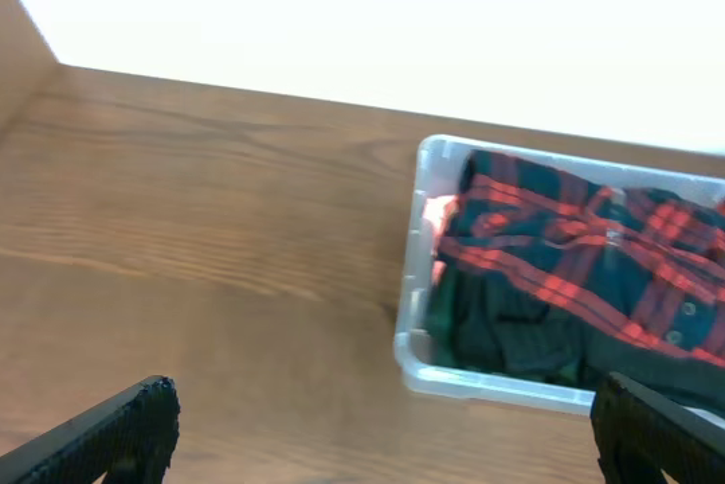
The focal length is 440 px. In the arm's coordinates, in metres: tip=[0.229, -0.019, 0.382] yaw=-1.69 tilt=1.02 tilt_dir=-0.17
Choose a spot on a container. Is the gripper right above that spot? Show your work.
Container: at (443, 149)
Spot straight below the gripper: below the picture
Offset right in the picture ≈ 0.099 m
Offset up in the picture ≈ 0.334 m
Picture right, in the arm's axes = (cos(yaw), sin(yaw)) = (cos(-1.69), sin(-1.69)) = (-0.119, -0.993)
Picture up, in the arm's axes = (-sin(yaw), cos(yaw)) = (0.993, -0.119)
Move = offset right × picture right + offset up × picture up = 0.099 × (-0.119, -0.993) + 0.334 × (0.993, -0.119) = (0.320, -0.138) m
Goal = tip + move = (0.229, -0.019) + (0.320, -0.138) = (0.549, -0.157) m
Length of the move = √(0.320² + (-0.138)²) = 0.348 m
Lined up (within 0.02 m)? 0.348 ≥ 0.02, so no
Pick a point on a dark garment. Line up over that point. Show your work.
Dark garment: at (604, 280)
Spot straight below the gripper: below the picture
Offset right in the picture ≈ 0.230 m
Offset up in the picture ≈ 0.160 m
Picture right, in the arm's axes = (cos(yaw), sin(yaw)) = (cos(-1.69), sin(-1.69)) = (-0.119, -0.993)
Picture up, in the arm's axes = (-sin(yaw), cos(yaw)) = (0.993, -0.119)
Move = offset right × picture right + offset up × picture up = 0.230 × (-0.119, -0.993) + 0.160 × (0.993, -0.119) = (0.132, -0.247) m
Goal = tip + move = (0.229, -0.019) + (0.132, -0.247) = (0.361, -0.266) m
Length of the move = √(0.132² + (-0.247)²) = 0.280 m
Lined up to begin with (within 0.02 m)? 0.280 ≥ 0.02, so no
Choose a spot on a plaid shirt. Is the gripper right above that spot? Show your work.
Plaid shirt: at (655, 264)
Spot straight below the gripper: below the picture
Offset right in the picture ≈ 0.272 m
Offset up in the picture ≈ 0.170 m
Picture right, in the arm's axes = (cos(yaw), sin(yaw)) = (cos(-1.69), sin(-1.69)) = (-0.119, -0.993)
Picture up, in the arm's axes = (-sin(yaw), cos(yaw)) = (0.993, -0.119)
Move = offset right × picture right + offset up × picture up = 0.272 × (-0.119, -0.993) + 0.170 × (0.993, -0.119) = (0.136, -0.290) m
Goal = tip + move = (0.229, -0.019) + (0.136, -0.290) = (0.365, -0.309) m
Length of the move = √(0.136² + (-0.290)²) = 0.320 m
Lined up (within 0.02 m)? 0.320 ≥ 0.02, so no
